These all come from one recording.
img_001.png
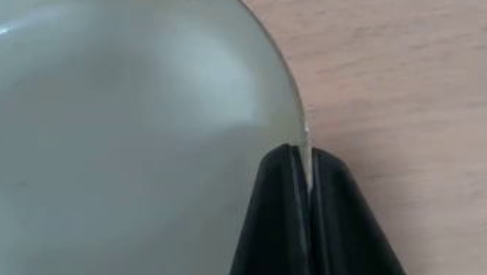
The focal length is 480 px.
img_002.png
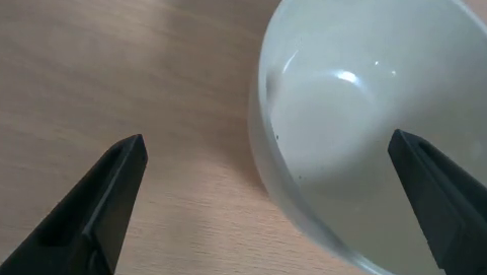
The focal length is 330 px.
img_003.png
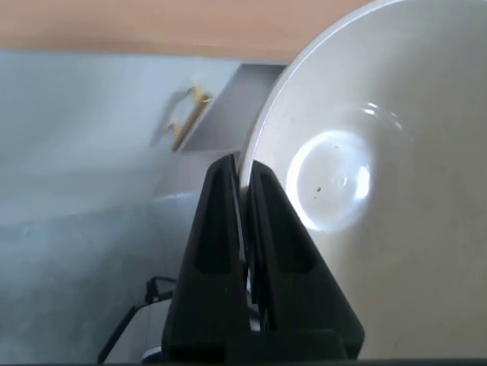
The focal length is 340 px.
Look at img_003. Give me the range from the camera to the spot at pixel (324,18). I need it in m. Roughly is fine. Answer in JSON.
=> {"result_m": 0.32}
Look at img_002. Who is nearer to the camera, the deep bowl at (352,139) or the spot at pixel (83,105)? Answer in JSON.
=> {"result": "spot at pixel (83,105)"}
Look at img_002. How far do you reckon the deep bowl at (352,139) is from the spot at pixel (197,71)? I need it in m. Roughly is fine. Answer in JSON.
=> {"result_m": 0.09}
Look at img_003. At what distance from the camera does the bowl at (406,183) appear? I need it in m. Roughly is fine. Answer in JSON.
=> {"result_m": 0.18}
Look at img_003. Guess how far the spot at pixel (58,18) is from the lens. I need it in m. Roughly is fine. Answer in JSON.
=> {"result_m": 0.20}
